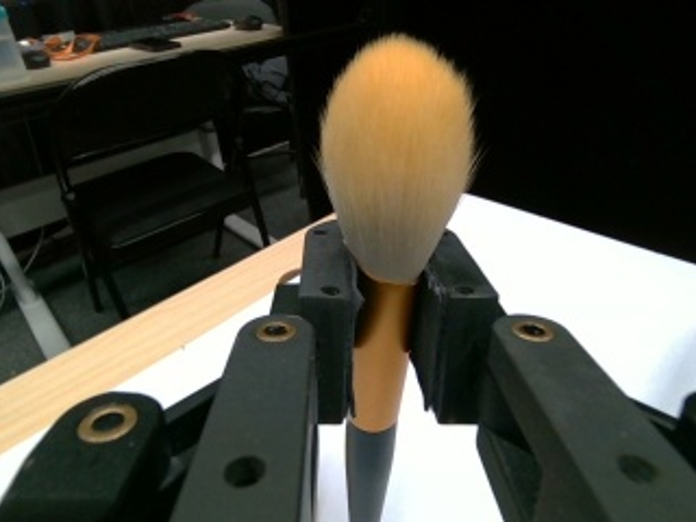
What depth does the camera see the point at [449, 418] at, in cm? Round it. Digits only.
9
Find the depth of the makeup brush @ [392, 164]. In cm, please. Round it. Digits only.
7
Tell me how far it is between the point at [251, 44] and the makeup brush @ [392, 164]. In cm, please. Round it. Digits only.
122
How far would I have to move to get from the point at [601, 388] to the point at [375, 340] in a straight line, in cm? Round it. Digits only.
5
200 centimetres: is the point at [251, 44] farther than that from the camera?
no
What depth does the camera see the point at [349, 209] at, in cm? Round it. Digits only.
8
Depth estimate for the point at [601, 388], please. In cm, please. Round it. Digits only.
6
